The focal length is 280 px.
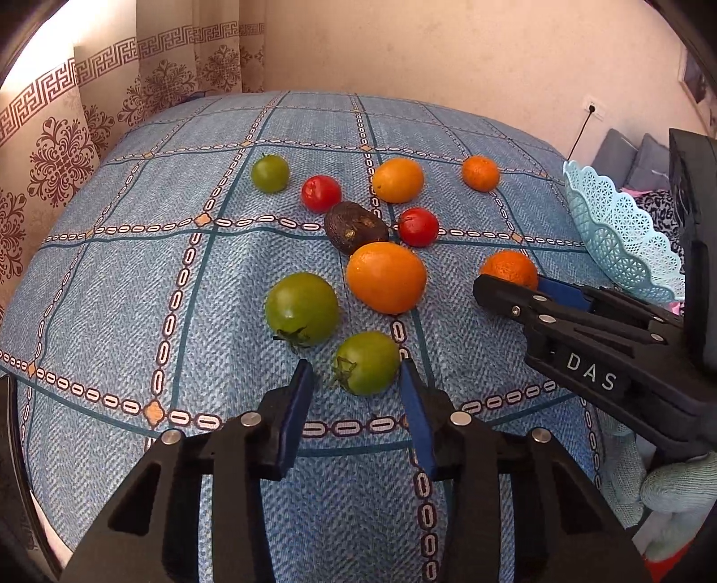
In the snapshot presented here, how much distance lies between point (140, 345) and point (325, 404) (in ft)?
0.349

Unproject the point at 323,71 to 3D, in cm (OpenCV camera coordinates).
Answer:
(-12.6, -87.0, 80.4)

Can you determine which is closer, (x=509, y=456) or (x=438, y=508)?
(x=509, y=456)

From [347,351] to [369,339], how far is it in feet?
0.037

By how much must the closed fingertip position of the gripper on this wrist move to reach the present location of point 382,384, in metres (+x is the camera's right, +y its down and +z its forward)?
(0.012, 0.003, -0.017)

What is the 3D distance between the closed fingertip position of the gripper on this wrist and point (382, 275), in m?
0.047

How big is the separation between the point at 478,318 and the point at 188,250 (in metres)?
0.189

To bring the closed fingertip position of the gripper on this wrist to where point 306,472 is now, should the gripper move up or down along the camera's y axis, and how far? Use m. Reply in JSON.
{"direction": "down", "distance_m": 0.041}

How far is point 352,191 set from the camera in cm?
21.4

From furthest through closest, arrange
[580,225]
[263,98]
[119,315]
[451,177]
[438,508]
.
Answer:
[263,98] > [451,177] > [580,225] > [119,315] > [438,508]

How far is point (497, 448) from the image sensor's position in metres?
0.064

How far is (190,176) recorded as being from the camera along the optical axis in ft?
0.675

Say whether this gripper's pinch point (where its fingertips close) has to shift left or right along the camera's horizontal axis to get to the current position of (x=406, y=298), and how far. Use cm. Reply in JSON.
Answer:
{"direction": "right", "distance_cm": 2.6}

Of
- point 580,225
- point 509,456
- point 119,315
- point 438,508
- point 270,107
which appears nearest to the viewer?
point 509,456

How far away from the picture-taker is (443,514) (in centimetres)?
9.2

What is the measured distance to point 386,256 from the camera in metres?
0.133

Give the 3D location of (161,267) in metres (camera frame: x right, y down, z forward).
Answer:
(-0.124, -0.019, 0.144)

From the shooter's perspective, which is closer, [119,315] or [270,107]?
[119,315]

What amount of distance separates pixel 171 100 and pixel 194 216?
51.6 centimetres

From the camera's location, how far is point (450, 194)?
0.231 m

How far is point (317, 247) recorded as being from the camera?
174mm

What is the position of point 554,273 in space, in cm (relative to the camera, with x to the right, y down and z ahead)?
(16.9, -1.9, 19.1)

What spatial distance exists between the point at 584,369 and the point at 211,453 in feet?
0.386

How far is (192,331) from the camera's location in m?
0.125

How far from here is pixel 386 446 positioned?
0.367 feet

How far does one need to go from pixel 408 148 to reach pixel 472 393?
259 millimetres

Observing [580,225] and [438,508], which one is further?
[580,225]
